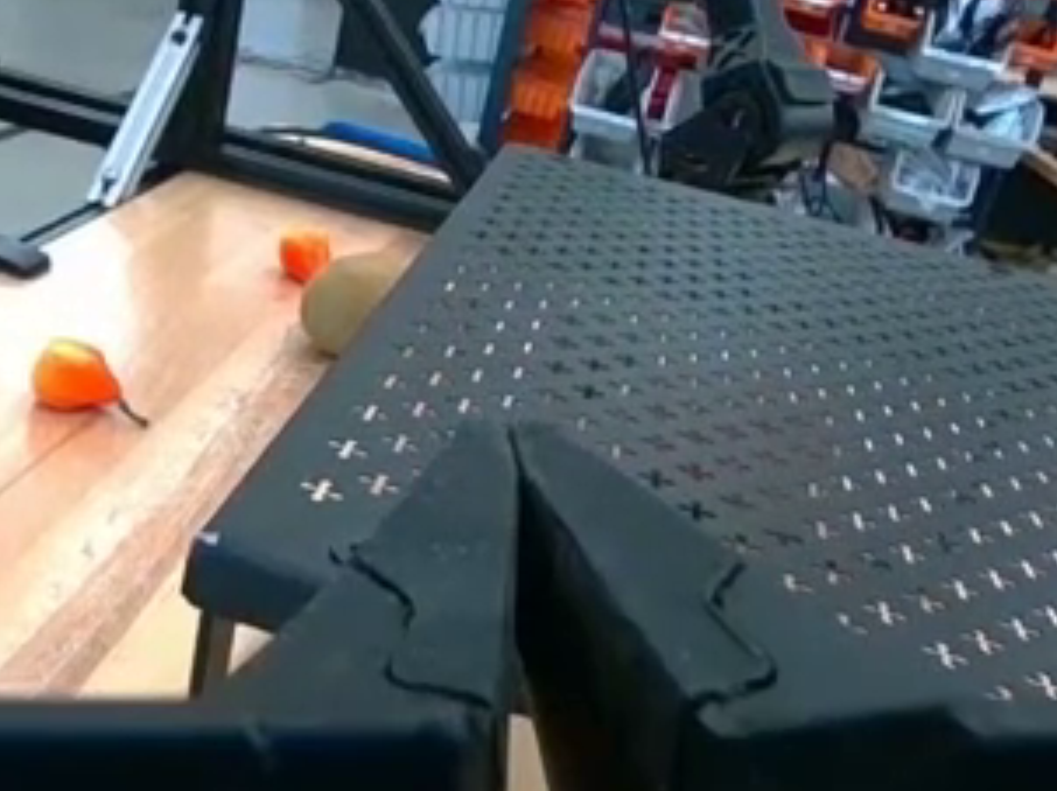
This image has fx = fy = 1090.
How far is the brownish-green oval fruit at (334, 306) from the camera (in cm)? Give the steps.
Actual size ≈ 7.2 cm
Endpoints: (311, 337), (375, 254)
Apparent size = √((375 - 311)² + (337 - 254)²) = 105 px
Depth = focal length · actual size / apparent size = 1090 · 7.2 / 105 = 74.7 cm
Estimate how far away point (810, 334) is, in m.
0.332
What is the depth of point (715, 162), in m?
0.737
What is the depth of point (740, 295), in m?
0.355
